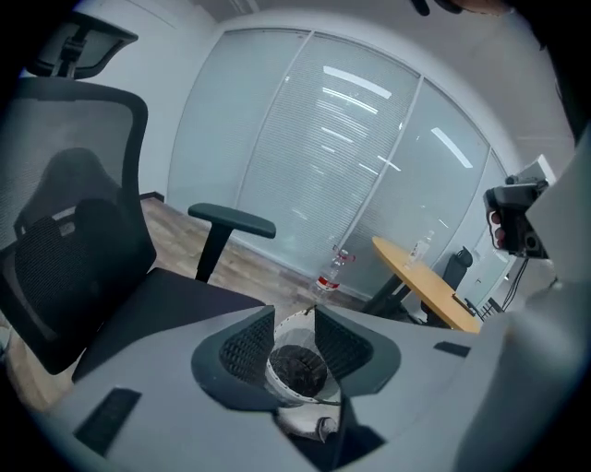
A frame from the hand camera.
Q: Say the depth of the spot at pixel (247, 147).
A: Looks like 1094 mm.
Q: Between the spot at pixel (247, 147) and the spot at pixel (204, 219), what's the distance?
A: They're about 1109 mm apart.
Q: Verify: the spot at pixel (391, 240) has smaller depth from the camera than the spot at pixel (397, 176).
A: No
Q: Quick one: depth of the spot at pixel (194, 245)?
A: 1114 mm.
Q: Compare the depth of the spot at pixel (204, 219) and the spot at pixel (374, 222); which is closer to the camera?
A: Looks like the spot at pixel (204, 219).
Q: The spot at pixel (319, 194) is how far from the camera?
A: Around 1161 mm.
